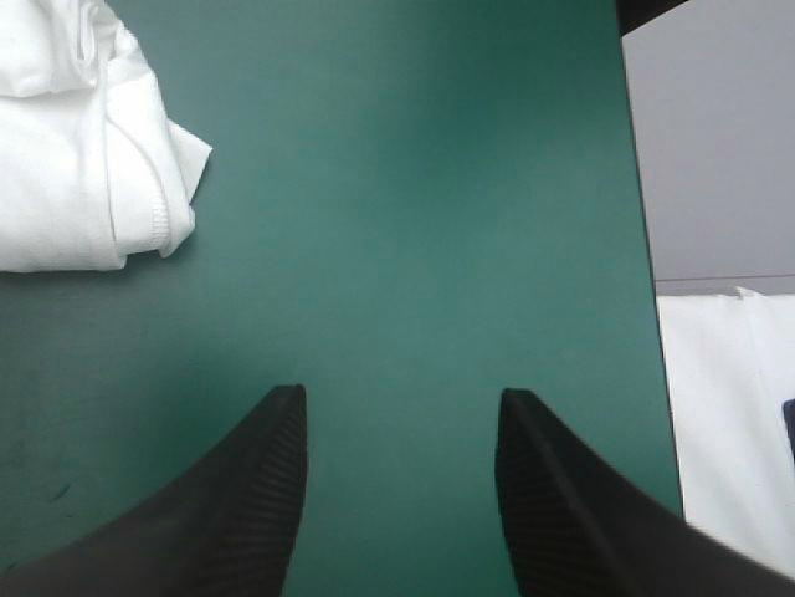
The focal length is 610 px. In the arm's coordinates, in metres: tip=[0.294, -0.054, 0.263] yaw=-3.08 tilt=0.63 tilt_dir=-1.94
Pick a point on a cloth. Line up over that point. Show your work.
Cloth: pixel (101, 173)
Going straight down, the gripper lands at: (283, 410)
Offset right in the image ≈ -0.082 m
Offset up in the image ≈ 0.092 m
Image right, in the arm's axes = (cos(yaw), sin(yaw)) = (cos(-3.08), sin(-3.08)) = (-0.998, -0.062)
Image up, in the arm's axes = (-sin(yaw), cos(yaw)) = (0.062, -0.998)
Move = offset right × image right + offset up × image up = -0.082 × (-0.998, -0.062) + 0.092 × (0.062, -0.998) = (0.088, -0.087) m
New position = tip + move = (0.294, -0.054) + (0.088, -0.087) = (0.382, -0.141) m
Distance to move = √(0.088² + (-0.087)²) = 0.124 m
Already lined up (within 0.02 m)? 0.124 ≥ 0.02, so no
